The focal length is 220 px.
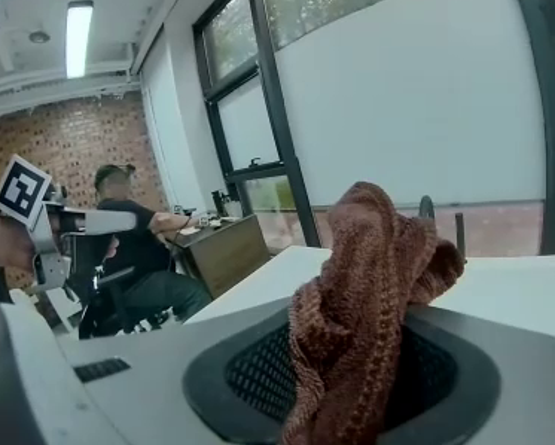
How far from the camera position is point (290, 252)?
1156 millimetres

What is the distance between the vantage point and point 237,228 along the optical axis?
52.10 inches

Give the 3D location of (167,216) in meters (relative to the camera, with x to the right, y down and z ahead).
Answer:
(-0.629, -0.022, 1.313)

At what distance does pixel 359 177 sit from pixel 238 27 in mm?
1485

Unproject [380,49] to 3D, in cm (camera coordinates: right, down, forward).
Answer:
(46.0, -86.9, 83.8)

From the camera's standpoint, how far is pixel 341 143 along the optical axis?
4.017 ft

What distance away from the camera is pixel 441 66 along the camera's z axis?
673 millimetres

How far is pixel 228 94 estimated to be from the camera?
5.654 ft

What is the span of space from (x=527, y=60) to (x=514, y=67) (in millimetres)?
74

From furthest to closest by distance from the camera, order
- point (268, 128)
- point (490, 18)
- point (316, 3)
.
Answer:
point (268, 128) > point (316, 3) > point (490, 18)

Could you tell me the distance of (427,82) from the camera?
2.460ft

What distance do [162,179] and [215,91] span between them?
52.65 inches

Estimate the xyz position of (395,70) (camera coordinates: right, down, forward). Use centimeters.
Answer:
(53.3, -74.8, 83.4)

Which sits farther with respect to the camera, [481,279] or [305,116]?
[305,116]

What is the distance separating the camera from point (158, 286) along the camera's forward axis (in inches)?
48.03

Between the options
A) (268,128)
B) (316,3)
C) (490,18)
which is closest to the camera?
(490,18)

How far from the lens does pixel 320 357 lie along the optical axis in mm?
84

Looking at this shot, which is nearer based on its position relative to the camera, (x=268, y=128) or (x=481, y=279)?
(x=481, y=279)

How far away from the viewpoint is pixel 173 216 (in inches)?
52.31

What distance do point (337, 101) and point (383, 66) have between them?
0.334 meters

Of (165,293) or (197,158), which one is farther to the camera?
(197,158)

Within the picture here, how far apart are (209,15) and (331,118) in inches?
61.81

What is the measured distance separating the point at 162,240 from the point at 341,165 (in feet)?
3.824
